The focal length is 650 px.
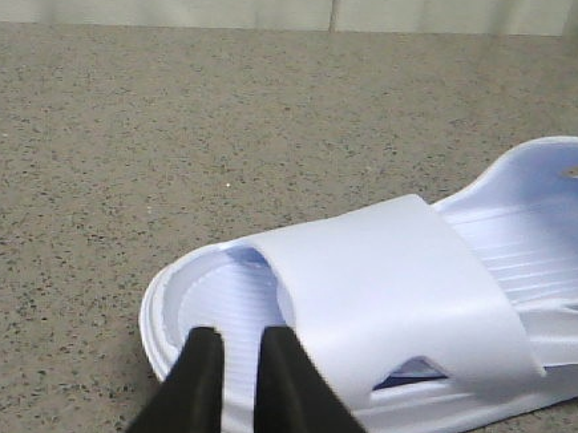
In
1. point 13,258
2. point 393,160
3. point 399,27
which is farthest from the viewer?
point 399,27

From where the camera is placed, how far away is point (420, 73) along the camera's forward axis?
1.838ft

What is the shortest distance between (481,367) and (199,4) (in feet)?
1.396

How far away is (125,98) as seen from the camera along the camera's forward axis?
0.444 m

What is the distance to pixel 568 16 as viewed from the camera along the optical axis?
70.0cm

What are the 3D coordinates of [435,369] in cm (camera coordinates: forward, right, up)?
(24.1, 5.2, -5.4)

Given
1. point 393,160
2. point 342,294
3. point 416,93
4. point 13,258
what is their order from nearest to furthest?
1. point 342,294
2. point 13,258
3. point 393,160
4. point 416,93

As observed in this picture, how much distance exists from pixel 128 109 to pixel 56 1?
163 millimetres

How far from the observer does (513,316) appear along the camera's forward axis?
0.787ft

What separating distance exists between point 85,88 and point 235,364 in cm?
28.4

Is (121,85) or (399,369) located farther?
(121,85)

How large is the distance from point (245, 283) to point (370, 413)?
0.070m

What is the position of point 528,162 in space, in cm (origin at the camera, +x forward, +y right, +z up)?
(30.1, 10.6, 2.4)

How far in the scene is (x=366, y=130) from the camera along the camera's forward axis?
0.458 m

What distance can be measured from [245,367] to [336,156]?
0.717 feet

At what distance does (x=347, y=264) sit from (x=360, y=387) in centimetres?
4.4

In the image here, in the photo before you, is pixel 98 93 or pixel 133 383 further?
pixel 98 93

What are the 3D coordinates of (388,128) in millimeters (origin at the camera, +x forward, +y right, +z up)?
(468, 70, 63)

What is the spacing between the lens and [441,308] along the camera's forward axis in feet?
0.777

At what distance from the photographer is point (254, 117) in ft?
1.473

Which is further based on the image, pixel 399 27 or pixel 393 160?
pixel 399 27

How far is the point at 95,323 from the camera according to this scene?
0.274 meters

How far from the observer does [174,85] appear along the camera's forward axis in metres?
0.470
